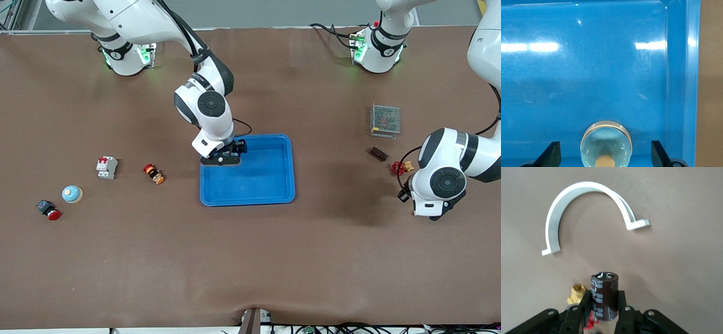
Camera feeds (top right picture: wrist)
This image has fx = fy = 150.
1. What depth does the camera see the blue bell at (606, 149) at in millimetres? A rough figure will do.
167 mm
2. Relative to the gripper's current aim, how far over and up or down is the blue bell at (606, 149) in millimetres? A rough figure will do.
Right: 0 mm / down: 8 mm
